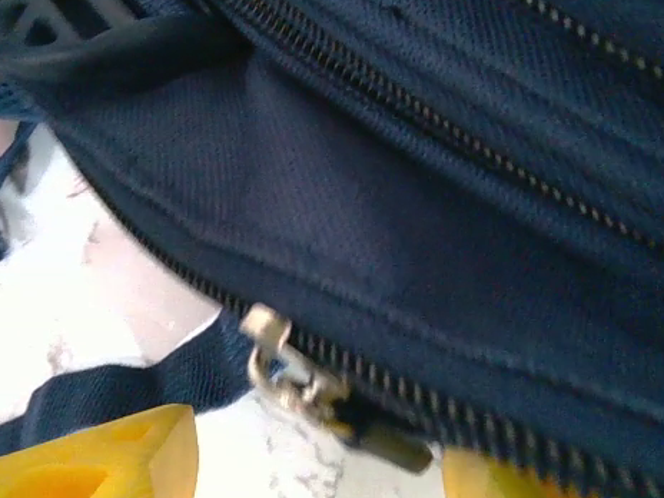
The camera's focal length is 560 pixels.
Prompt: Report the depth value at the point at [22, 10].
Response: 91 millimetres.

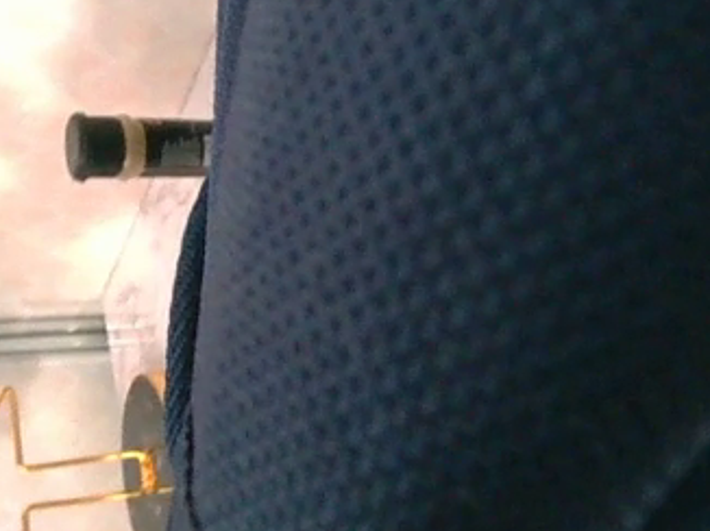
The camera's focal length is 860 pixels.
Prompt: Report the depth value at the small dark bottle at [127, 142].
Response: 499 millimetres.

